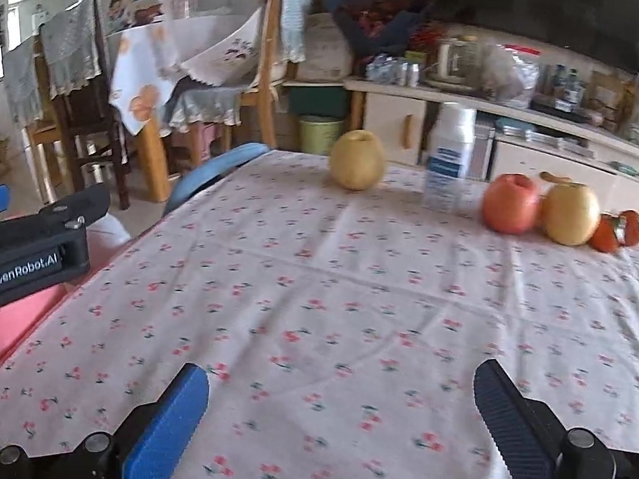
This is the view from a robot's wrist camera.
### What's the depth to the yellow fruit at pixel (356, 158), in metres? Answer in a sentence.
Measured from the camera, the yellow fruit at pixel (356, 158) is 0.443 metres away.

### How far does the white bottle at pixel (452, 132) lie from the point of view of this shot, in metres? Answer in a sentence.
The white bottle at pixel (452, 132) lies at roughly 0.381 metres from the camera.

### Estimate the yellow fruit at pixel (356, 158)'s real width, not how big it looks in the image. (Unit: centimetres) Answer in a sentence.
The real width of the yellow fruit at pixel (356, 158) is roughly 7.5 centimetres.

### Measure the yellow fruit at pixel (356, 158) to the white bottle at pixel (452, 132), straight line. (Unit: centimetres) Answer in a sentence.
distance from the yellow fruit at pixel (356, 158) to the white bottle at pixel (452, 132) is roughly 12.8 centimetres

